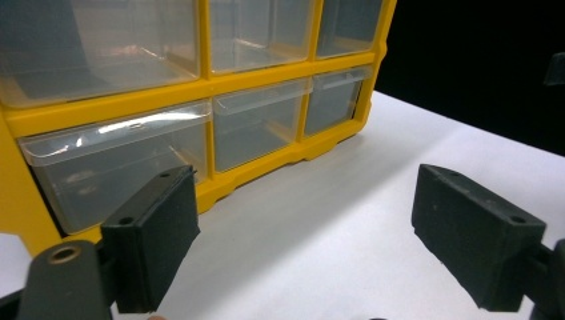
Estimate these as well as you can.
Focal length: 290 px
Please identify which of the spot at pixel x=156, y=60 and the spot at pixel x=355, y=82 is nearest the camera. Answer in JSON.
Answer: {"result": "spot at pixel x=156, y=60"}
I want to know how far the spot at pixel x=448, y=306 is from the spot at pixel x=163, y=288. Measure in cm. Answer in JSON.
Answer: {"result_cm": 21.7}
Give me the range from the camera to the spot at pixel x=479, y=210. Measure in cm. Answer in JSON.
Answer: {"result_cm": 7.2}
